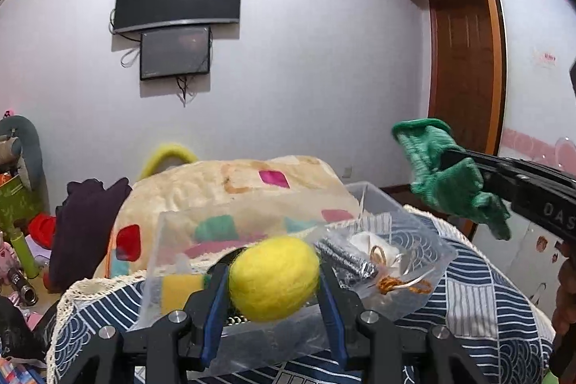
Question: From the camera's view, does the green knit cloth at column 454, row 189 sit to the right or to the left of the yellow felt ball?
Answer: Right

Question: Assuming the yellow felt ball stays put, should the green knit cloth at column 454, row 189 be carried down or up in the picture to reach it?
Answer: Down

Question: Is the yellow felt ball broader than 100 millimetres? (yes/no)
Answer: No

